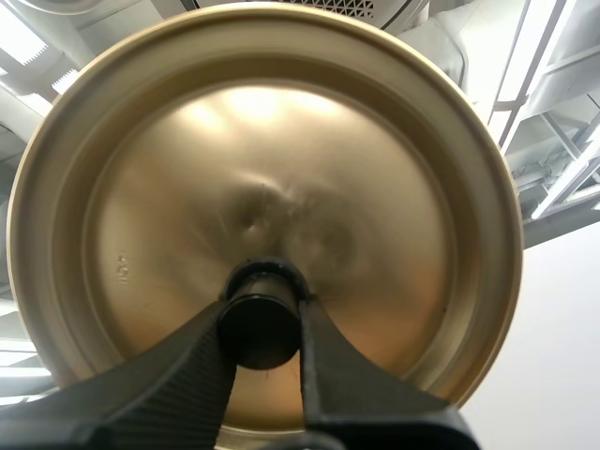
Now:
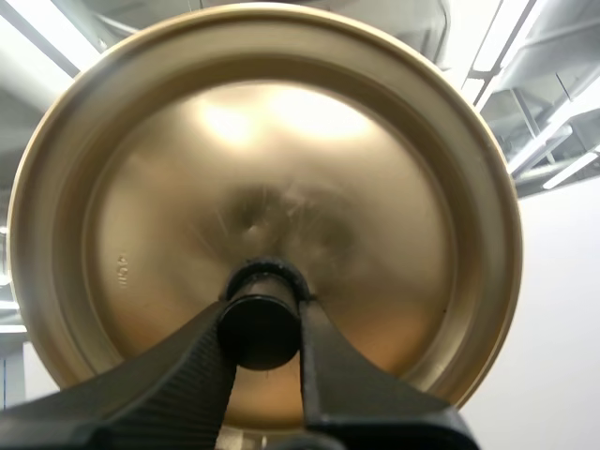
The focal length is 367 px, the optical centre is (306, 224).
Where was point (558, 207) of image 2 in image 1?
out of view
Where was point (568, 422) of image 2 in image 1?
out of view
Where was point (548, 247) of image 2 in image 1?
out of view
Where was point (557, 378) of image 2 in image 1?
out of view
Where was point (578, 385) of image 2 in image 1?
out of view
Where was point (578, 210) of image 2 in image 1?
out of view
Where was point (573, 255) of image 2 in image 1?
out of view
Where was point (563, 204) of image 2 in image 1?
out of view
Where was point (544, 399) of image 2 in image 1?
out of view
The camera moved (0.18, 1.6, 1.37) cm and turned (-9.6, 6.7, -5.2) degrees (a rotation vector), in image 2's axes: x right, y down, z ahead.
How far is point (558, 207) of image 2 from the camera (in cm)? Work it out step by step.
Match in image 1: out of view, so can't triangulate
Depth ≈ 48.3 cm
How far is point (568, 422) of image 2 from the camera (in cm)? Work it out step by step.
Match in image 1: out of view, so can't triangulate
Depth ≈ 43.0 cm
